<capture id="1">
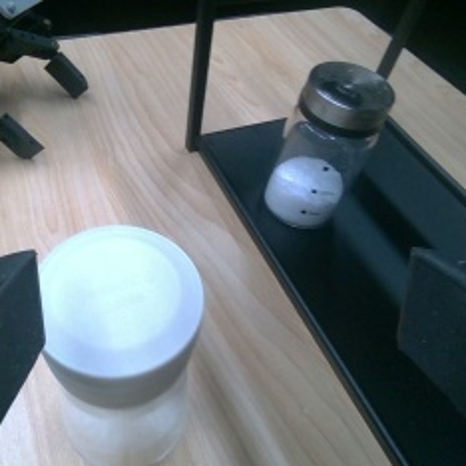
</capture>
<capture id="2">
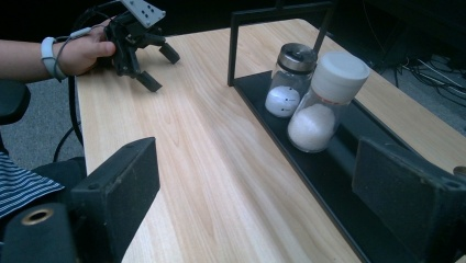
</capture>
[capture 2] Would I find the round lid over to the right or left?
Right.
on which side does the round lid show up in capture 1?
Right.
